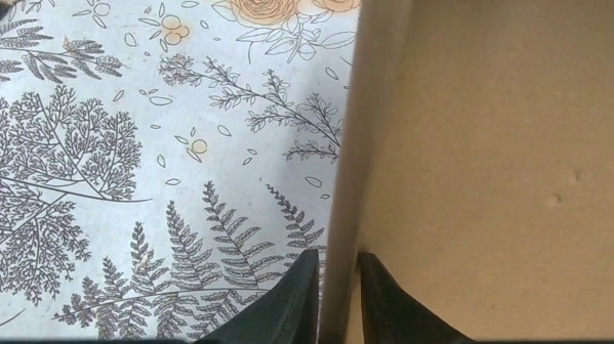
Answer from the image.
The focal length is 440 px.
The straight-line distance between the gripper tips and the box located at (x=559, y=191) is 7.8 centimetres.
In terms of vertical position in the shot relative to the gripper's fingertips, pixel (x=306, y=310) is further down.
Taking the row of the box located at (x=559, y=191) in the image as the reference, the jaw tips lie below it.
